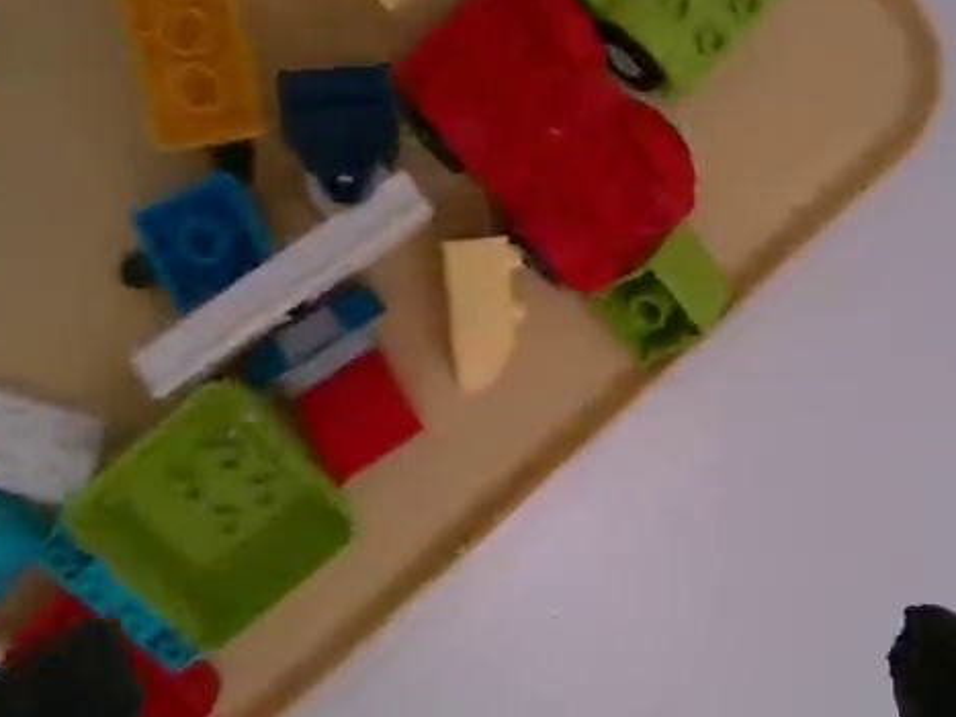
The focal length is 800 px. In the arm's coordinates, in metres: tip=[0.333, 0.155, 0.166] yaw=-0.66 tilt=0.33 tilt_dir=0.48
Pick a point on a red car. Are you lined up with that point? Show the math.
Red car: pixel (549, 119)
Where the gripper would land: (440, 378)
Gap right in the picture ≈ 0.034 m
Gap up in the picture ≈ 0.085 m
Picture right, in the arm's axes = (cos(yaw), sin(yaw)) = (cos(-0.66), sin(-0.66)) = (0.790, -0.613)
Picture up, in the arm's axes = (-sin(yaw), cos(yaw)) = (0.613, 0.790)
Move = gap right × picture right + gap up × picture up = 0.034 × (0.790, -0.613) + 0.085 × (0.613, 0.790) = (0.079, 0.046) m
Goal = tip + move = (0.333, 0.155) + (0.079, 0.046) = (0.412, 0.201) m
Distance to move = √(0.079² + 0.046²) = 0.091 m
Lined up (within 0.02 m)? 0.091 ≥ 0.02, so no
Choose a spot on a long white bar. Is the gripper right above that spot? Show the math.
Long white bar: pixel (283, 285)
Where the gripper would land: (440, 378)
Gap right in the picture ≈ -0.047 m
Gap up in the picture ≈ 0.036 m
Picture right, in the arm's axes = (cos(yaw), sin(yaw)) = (cos(-0.66), sin(-0.66)) = (0.790, -0.613)
Picture up, in the arm's axes = (-sin(yaw), cos(yaw)) = (0.613, 0.790)
Move = gap right × picture right + gap up × picture up = -0.047 × (0.790, -0.613) + 0.036 × (0.613, 0.790) = (-0.015, 0.057) m
Goal = tip + move = (0.333, 0.155) + (-0.015, 0.057) = (0.318, 0.212) m
Distance to move = √((-0.015)² + 0.057²) = 0.059 m
Lined up (within 0.02 m)? 0.059 ≥ 0.02, so no
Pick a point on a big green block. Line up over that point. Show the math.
Big green block: pixel (213, 511)
Where the gripper would land: (440, 378)
Gap right in the picture ≈ -0.072 m
Gap up in the picture ≈ -0.033 m
Picture right, in the arm's axes = (cos(yaw), sin(yaw)) = (cos(-0.66), sin(-0.66)) = (0.790, -0.613)
Picture up, in the arm's axes = (-sin(yaw), cos(yaw)) = (0.613, 0.790)
Move = gap right × picture right + gap up × picture up = -0.072 × (0.790, -0.613) + (-0.033) × (0.613, 0.790) = (-0.077, 0.018) m
Goal = tip + move = (0.333, 0.155) + (-0.077, 0.018) = (0.256, 0.173) m
Distance to move = √((-0.077)² + 0.018²) = 0.079 m
Lined up before the move (within 0.02 m)? 0.079 ≥ 0.02, so no
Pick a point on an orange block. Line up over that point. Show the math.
Orange block: pixel (181, 31)
Where the gripper would land: (440, 378)
Gap right in the picture ≈ -0.074 m
Gap up in the picture ≈ 0.110 m
Picture right, in the arm's axes = (cos(yaw), sin(yaw)) = (cos(-0.66), sin(-0.66)) = (0.790, -0.613)
Picture up, in the arm's axes = (-sin(yaw), cos(yaw)) = (0.613, 0.790)
Move = gap right × picture right + gap up × picture up = -0.074 × (0.790, -0.613) + 0.110 × (0.613, 0.790) = (0.009, 0.132) m
Goal = tip + move = (0.333, 0.155) + (0.009, 0.132) = (0.342, 0.287) m
Distance to move = √(0.009² + 0.132²) = 0.132 m
Lined up before the move (within 0.02 m)? 0.132 ≥ 0.02, so no
